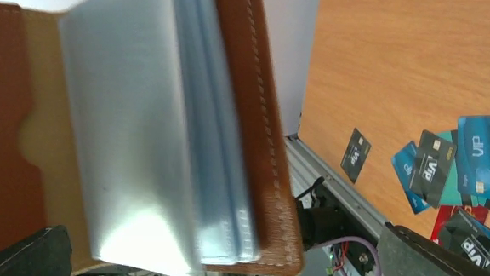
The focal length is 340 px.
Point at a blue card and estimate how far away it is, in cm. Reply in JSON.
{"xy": [476, 130], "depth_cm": 35.5}
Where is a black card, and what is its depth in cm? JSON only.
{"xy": [359, 146], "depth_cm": 56.3}
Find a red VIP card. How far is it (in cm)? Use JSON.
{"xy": [447, 211], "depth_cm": 39.2}
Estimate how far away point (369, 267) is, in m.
0.517
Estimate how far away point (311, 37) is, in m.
0.803
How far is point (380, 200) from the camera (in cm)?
50.8
